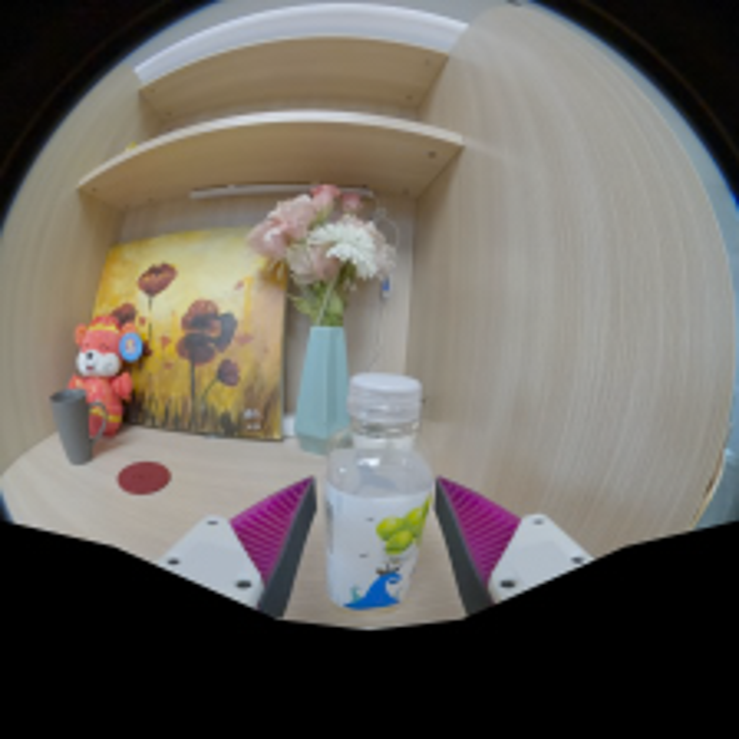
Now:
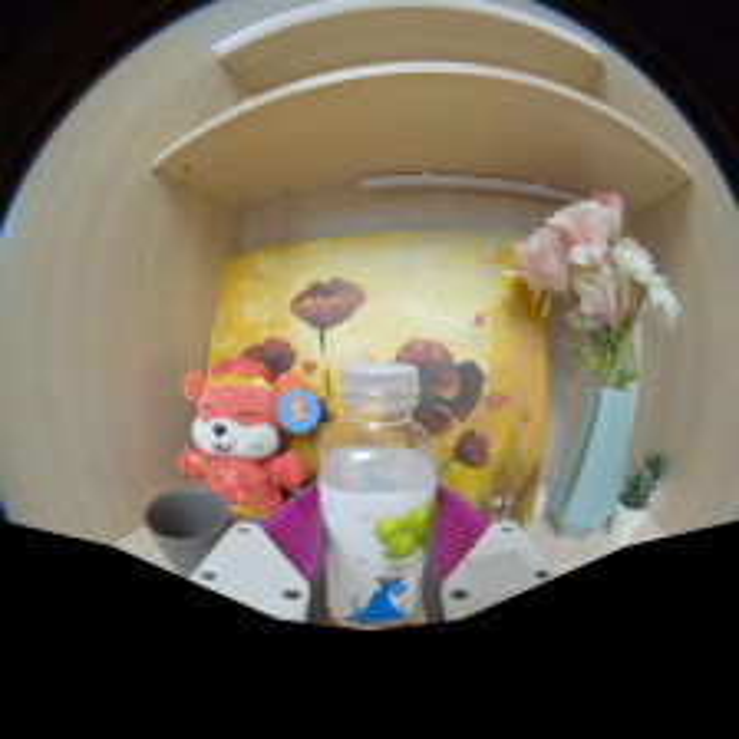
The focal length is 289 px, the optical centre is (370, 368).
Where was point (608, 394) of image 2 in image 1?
[317, 330]
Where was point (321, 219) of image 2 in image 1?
[167, 220]
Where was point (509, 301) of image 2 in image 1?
[262, 271]
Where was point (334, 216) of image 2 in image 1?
[175, 217]
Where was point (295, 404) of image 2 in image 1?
[129, 341]
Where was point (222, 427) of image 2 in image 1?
[91, 354]
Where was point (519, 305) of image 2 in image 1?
[268, 273]
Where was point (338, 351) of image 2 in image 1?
[158, 309]
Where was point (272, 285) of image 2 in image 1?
[130, 267]
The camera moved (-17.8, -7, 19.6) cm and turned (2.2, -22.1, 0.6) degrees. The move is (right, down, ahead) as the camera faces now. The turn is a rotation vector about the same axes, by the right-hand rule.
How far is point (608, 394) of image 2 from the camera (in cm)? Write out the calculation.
Same point in image 1: (317, 330)
Lens distortion: too large to triangulate
Depth ≈ 23.1 cm
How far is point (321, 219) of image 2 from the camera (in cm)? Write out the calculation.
Same point in image 1: (167, 220)
Lens distortion: too large to triangulate
Depth ≈ 43.0 cm
